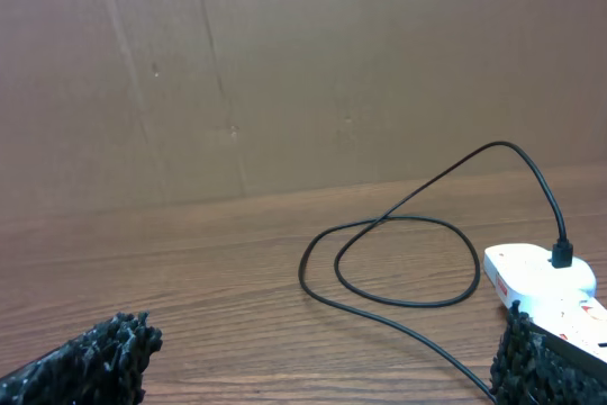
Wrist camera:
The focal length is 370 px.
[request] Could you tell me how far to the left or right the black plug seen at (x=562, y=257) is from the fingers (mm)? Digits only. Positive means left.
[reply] -185
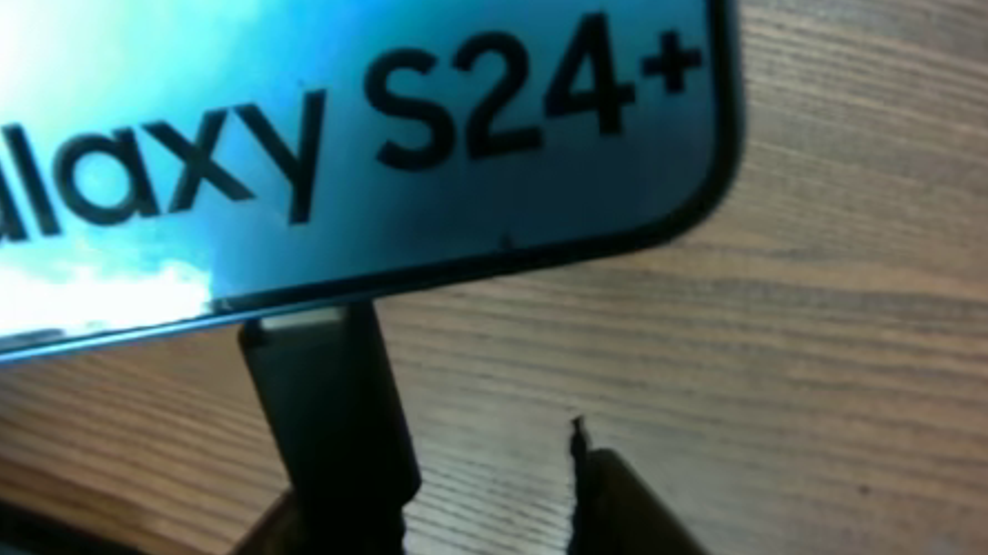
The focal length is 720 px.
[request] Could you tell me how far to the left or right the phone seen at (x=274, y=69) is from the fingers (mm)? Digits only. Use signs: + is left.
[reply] 14
